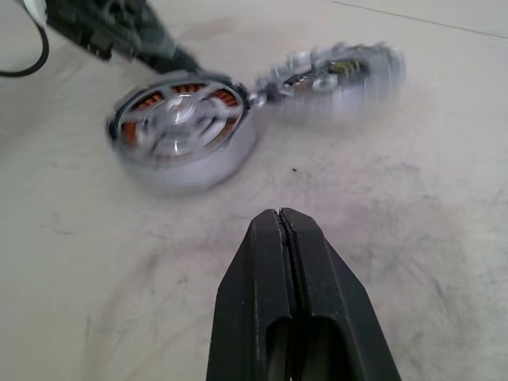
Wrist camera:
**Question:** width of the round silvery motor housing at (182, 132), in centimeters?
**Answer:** About 8.1 cm.

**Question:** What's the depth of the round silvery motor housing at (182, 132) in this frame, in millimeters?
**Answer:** About 178 mm from the camera.

